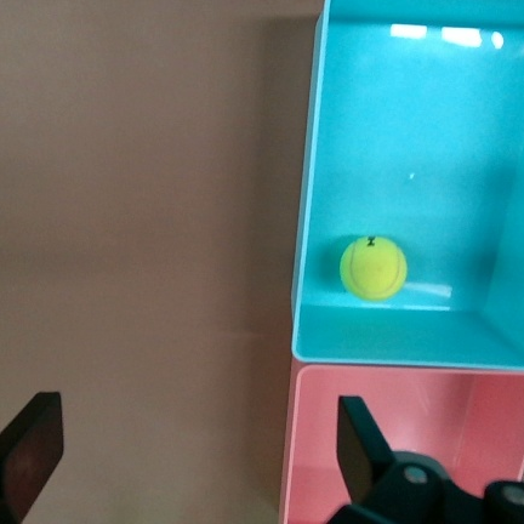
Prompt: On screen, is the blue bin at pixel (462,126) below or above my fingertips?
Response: above

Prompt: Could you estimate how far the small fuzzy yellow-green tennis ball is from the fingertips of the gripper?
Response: 32.4 centimeters

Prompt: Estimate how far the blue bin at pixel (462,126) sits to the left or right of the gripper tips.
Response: 24.2 centimeters right

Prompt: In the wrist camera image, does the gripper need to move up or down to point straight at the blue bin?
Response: up

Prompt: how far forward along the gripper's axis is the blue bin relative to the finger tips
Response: 31.9 centimeters

